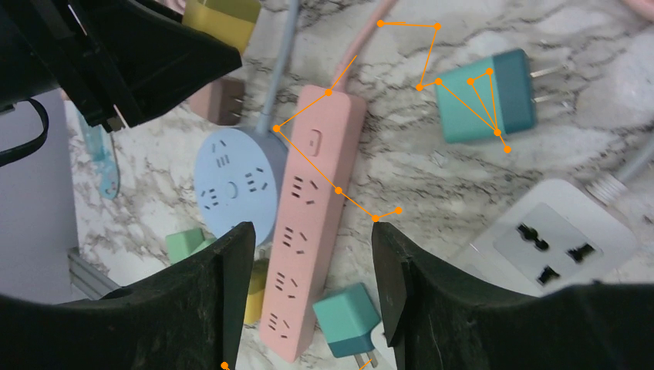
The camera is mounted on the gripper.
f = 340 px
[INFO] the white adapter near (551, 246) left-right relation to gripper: Right
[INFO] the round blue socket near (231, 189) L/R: Left
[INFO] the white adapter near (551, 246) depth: 0.162 meters
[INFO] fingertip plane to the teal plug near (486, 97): 0.063 meters
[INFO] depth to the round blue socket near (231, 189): 0.291 meters
